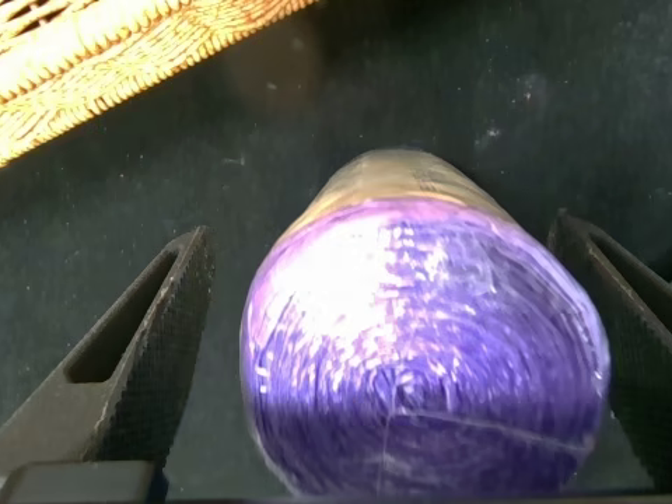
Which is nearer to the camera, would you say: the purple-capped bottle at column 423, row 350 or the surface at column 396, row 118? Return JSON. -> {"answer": "purple-capped bottle at column 423, row 350"}
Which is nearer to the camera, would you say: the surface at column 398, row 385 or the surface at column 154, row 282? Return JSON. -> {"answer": "surface at column 398, row 385"}
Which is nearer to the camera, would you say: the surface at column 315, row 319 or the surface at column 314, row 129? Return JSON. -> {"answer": "surface at column 315, row 319"}
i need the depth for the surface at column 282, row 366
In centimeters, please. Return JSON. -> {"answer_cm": 6.9}
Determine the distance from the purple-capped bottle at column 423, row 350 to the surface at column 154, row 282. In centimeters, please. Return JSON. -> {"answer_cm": 6.3}
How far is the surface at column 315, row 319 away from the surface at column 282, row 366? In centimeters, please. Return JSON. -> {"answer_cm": 0.9}
